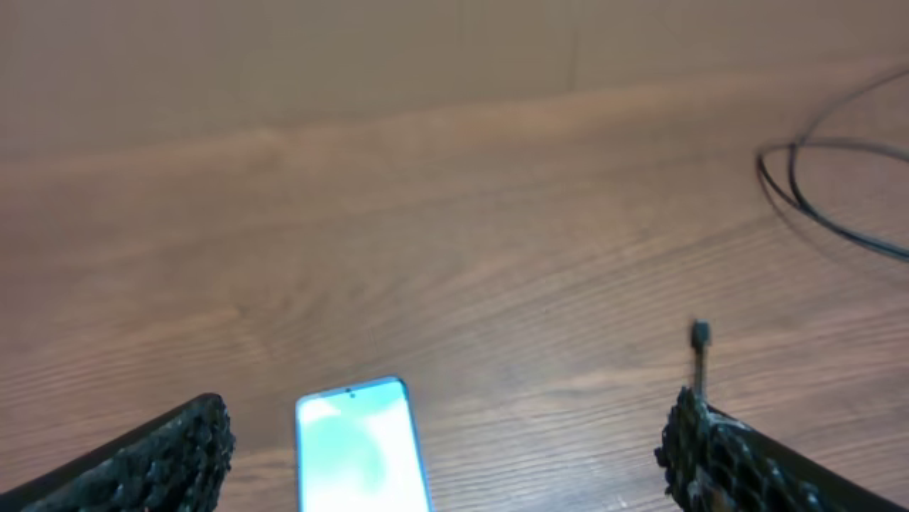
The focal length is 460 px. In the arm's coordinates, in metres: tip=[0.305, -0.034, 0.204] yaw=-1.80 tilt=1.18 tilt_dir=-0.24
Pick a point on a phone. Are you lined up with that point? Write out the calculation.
Phone: at (361, 474)
Where the gripper would land if lowered vertically: below the picture
Offset right in the picture ≈ -0.054 m
Offset up in the picture ≈ 0.051 m
Picture right, in the arm's axes = (cos(yaw), sin(yaw)) = (cos(-1.80), sin(-1.80)) = (-0.227, -0.974)
Picture up, in the arm's axes = (-sin(yaw), cos(yaw)) = (0.974, -0.227)
Move = offset right · picture right + offset up · picture up = -0.054 · (-0.227, -0.974) + 0.051 · (0.974, -0.227) = (0.062, 0.041) m
New position = tip + move = (0.305, -0.034) + (0.062, 0.041) = (0.367, 0.007) m
Length of the move = √(0.062² + 0.041²) = 0.074 m
Lined up (within 0.02 m)? 0.074 ≥ 0.02, so no
